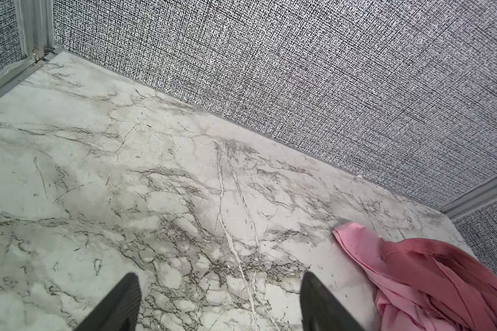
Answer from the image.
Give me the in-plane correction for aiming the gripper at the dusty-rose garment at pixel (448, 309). To line the gripper up with the dusty-rose garment, it should move 330 mm to the right and 244 mm down.
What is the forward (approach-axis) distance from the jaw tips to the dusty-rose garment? Along the gripper's pointing direction, the dusty-rose garment lies ahead of the fingertips by 135 mm.
